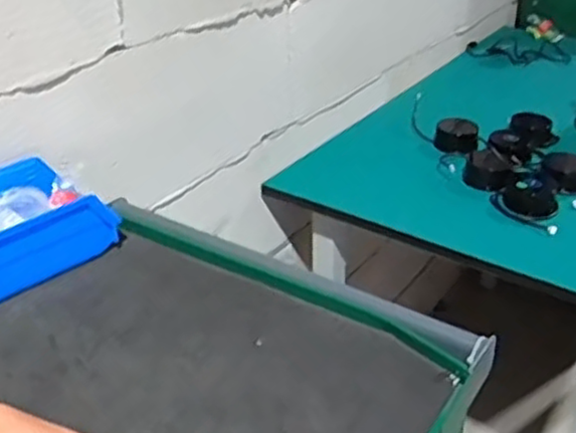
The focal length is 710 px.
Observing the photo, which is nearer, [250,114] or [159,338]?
[159,338]

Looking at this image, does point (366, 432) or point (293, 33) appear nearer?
point (366, 432)

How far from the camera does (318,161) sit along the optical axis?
1.112 metres

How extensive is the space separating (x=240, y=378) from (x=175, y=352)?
2.35 inches

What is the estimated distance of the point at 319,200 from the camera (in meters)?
1.018

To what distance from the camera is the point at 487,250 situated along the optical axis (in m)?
0.886

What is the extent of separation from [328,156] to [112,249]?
51.1 centimetres

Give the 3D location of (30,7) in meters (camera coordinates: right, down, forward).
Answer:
(-0.241, -0.197, 0.685)

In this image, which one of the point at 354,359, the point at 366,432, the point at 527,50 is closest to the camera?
the point at 366,432

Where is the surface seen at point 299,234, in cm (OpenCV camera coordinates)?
(2.0, 3.1, 119.7)

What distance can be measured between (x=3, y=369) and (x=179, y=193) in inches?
16.62

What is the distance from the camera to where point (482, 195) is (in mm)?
1018

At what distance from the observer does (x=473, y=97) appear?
1278 millimetres

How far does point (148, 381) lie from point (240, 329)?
0.084 m

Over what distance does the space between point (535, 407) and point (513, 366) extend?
0.138 meters

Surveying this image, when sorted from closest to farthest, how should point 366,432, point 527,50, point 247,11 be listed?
point 366,432 → point 247,11 → point 527,50

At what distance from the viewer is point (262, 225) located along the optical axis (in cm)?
108.1

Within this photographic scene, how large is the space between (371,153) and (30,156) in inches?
23.09

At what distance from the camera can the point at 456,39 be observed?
155.3 centimetres

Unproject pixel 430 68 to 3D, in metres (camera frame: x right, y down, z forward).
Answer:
(0.304, -0.314, 1.472)

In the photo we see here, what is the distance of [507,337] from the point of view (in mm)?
1778

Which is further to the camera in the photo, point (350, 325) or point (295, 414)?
point (350, 325)

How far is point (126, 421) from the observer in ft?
1.708
